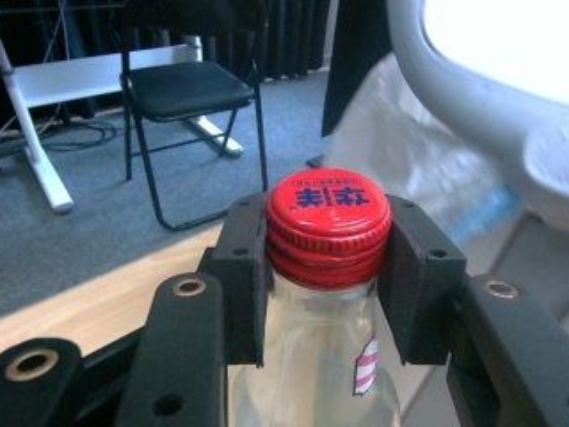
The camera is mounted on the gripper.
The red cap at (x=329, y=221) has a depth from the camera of 8.6 cm.
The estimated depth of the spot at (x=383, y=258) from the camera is 9.3 cm.
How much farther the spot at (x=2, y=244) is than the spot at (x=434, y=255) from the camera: 119.3 cm.
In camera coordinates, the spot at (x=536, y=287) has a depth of 16.6 cm.
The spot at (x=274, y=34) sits 235.7 cm from the camera.
